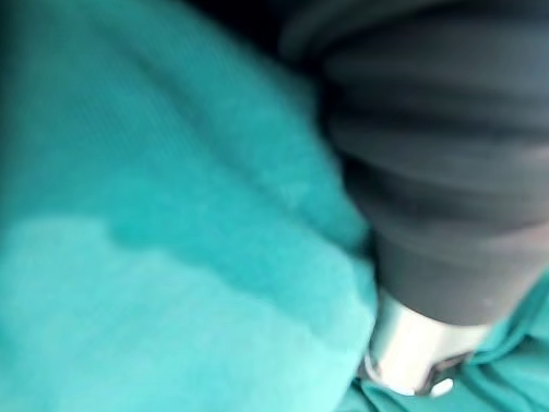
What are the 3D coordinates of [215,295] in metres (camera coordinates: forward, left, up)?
(0.060, 0.011, -0.016)

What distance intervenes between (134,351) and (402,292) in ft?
0.18

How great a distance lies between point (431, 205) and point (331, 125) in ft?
0.08

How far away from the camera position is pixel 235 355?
6.6cm

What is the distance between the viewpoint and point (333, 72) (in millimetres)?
61

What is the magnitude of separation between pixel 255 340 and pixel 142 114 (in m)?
0.05

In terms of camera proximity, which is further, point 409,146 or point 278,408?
point 278,408

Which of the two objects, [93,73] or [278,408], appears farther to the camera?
[278,408]

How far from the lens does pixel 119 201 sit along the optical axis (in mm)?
51

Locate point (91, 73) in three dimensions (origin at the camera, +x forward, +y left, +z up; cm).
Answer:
(4.4, 2.3, 1.7)

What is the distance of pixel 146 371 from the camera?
0.06 m

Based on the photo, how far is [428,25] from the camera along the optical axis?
50mm

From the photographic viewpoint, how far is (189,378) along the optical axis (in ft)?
0.22

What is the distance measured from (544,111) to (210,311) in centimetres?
6.5

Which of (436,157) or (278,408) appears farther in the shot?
(278,408)

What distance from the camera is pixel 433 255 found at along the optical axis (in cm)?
6.0

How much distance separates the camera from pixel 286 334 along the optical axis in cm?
6.5

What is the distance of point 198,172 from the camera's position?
0.05m

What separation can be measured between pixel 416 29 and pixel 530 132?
0.03 m

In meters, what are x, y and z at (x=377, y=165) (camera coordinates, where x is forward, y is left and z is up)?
(0.056, -0.017, 0.007)

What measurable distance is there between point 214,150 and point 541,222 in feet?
0.21
